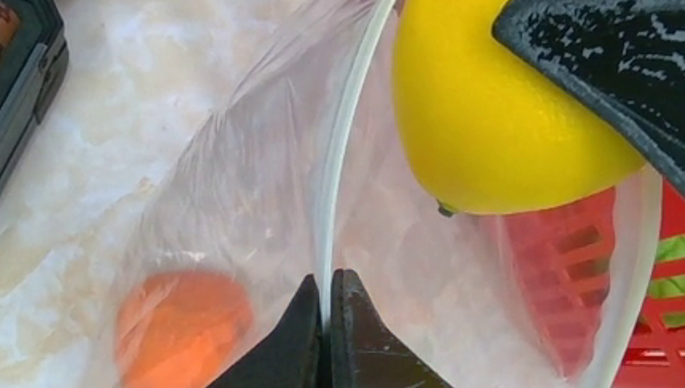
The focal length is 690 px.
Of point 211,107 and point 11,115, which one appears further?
point 211,107

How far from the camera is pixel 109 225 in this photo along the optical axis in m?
0.36

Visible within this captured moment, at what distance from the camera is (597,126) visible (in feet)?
0.41

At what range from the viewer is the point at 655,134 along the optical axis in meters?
0.12

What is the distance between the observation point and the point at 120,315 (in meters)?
0.34

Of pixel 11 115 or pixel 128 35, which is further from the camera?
pixel 128 35

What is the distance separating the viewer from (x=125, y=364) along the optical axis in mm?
326

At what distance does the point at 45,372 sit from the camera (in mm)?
329

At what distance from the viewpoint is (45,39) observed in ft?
1.08

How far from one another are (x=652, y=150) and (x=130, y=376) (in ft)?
0.89

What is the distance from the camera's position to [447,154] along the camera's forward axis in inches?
5.36

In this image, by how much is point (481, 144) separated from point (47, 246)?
28.2cm

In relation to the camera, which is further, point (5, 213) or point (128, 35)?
point (128, 35)

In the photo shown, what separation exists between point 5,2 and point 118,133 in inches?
3.39

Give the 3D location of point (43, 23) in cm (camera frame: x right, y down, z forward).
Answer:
(-14.6, -8.3, 33.3)

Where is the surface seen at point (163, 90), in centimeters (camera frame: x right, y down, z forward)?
(-10.2, -5.9, 39.2)

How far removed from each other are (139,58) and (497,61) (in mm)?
311

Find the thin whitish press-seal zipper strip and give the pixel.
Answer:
[347, 115]
